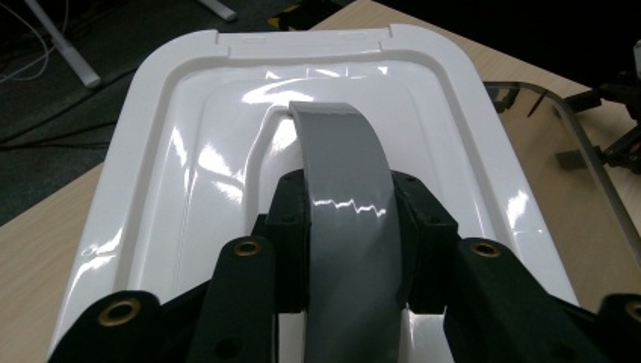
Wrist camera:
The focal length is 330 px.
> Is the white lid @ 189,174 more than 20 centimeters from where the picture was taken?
no
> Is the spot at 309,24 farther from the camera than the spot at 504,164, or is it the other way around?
spot at 309,24
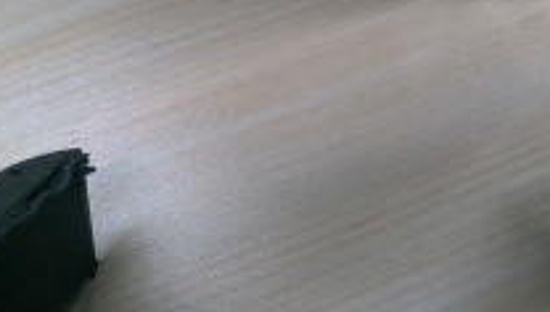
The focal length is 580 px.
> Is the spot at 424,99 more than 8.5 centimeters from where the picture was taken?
yes
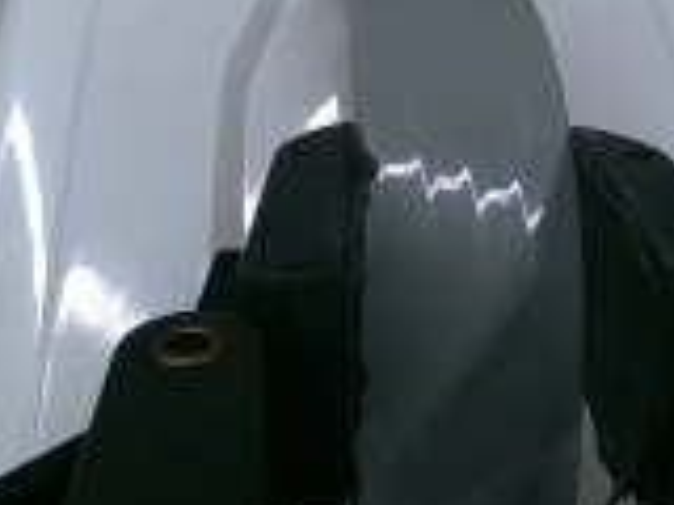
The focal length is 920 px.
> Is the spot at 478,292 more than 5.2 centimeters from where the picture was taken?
yes
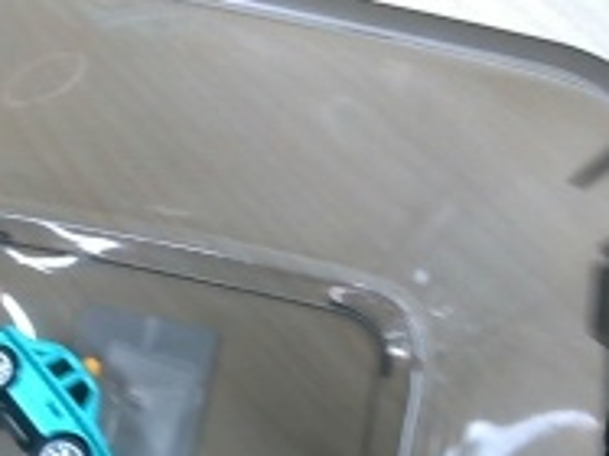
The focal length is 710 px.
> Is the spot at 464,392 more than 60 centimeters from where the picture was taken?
no
